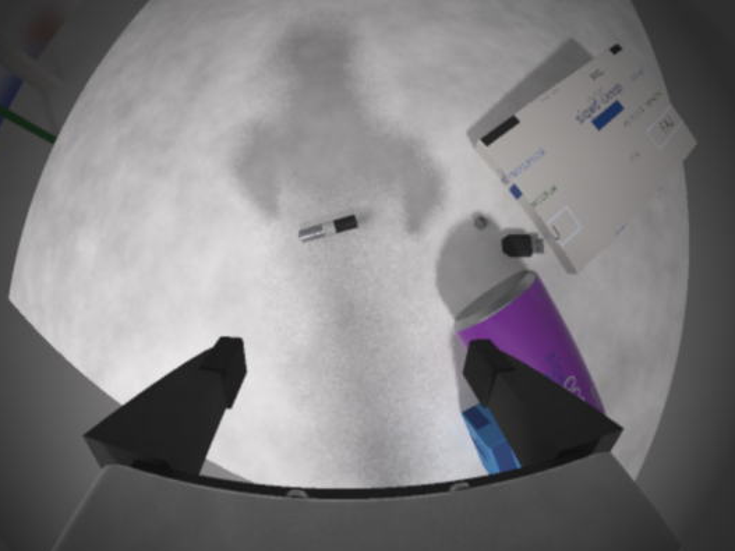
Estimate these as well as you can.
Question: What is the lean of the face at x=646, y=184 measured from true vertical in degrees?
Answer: Approx. 79°

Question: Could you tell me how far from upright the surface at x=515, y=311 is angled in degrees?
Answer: Approx. 83°

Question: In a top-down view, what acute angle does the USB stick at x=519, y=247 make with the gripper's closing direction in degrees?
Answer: Approx. 1°

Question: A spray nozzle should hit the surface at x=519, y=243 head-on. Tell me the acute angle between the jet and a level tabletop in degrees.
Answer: Approx. 88°

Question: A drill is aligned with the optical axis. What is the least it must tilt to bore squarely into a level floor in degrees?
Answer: Approx. 8°

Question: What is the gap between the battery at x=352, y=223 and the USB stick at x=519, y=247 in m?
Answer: Approx. 0.111 m

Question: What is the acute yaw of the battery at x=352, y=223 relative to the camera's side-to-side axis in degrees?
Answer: Approx. 15°

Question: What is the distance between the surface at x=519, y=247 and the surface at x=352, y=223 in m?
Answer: Approx. 0.128 m

